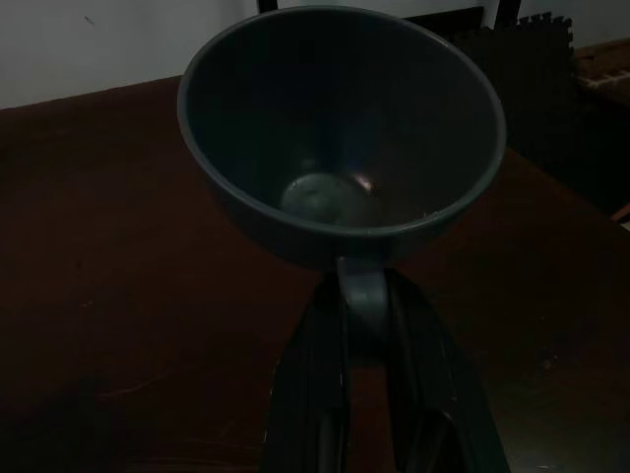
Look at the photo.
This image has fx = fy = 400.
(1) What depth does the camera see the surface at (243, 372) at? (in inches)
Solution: Maybe 8.8 in.
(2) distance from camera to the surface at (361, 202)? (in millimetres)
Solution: Roughly 157 mm from the viewpoint.
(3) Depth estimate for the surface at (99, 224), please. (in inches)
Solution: 13.3 in or so.
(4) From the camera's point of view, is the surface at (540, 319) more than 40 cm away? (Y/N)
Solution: N
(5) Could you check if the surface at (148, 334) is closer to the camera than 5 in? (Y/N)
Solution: N
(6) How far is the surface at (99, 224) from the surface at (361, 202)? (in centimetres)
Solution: Just about 27.1 cm.
